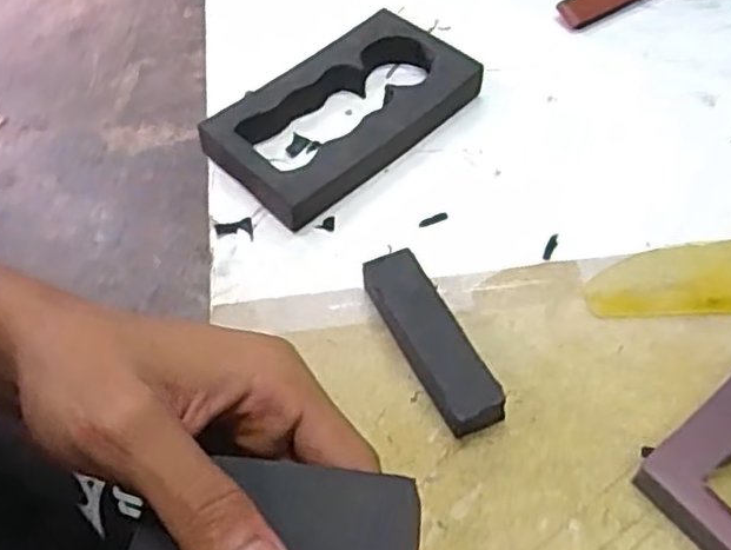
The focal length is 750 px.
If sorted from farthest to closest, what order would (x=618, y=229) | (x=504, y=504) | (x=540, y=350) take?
(x=618, y=229) > (x=540, y=350) > (x=504, y=504)

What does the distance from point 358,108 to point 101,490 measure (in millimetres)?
261

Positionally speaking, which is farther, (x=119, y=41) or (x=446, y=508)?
(x=119, y=41)

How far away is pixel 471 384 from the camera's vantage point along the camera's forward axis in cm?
31.1

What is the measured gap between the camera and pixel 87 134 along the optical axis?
1378 millimetres

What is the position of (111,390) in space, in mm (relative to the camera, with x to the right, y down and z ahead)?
(-71, 32, 209)

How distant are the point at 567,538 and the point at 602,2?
1.060 ft

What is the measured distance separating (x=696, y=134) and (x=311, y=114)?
0.21 meters

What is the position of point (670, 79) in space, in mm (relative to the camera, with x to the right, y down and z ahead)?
(176, -114, 439)

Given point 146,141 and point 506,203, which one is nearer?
point 506,203

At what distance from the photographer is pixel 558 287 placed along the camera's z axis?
0.36 m

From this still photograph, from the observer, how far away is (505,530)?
303mm

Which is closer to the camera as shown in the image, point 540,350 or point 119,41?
point 540,350

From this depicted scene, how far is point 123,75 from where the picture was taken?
4.895ft

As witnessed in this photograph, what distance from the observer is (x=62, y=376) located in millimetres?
215

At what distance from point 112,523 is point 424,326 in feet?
0.72

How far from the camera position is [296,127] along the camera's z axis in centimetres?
42.7

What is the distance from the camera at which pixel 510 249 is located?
37.4 centimetres

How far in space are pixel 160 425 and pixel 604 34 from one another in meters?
0.38

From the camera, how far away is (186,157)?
1.34 meters

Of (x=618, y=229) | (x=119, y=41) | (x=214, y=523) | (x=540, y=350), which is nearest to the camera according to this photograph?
(x=214, y=523)

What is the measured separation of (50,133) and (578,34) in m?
1.20

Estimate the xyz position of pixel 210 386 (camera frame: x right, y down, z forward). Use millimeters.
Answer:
(-47, 33, 226)
